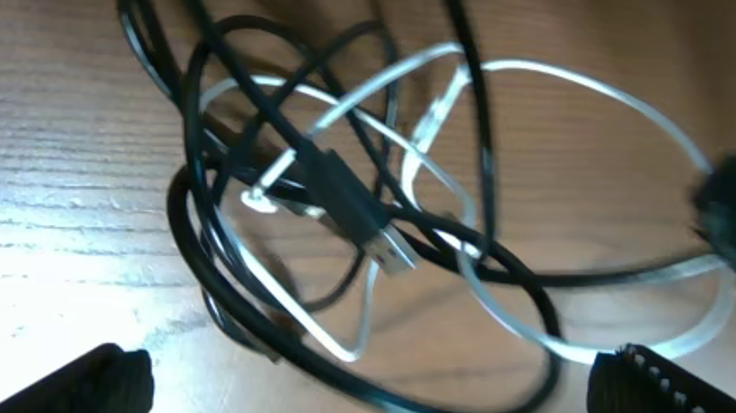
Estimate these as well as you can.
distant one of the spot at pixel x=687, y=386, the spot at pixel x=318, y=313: spot at pixel x=318, y=313
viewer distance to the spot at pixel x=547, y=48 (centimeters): 25.8
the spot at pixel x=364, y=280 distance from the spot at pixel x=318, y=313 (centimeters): 2.5
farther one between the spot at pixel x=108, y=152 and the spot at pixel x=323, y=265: spot at pixel x=323, y=265
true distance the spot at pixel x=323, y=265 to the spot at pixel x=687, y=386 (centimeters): 17.6
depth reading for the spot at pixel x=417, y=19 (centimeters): 22.5
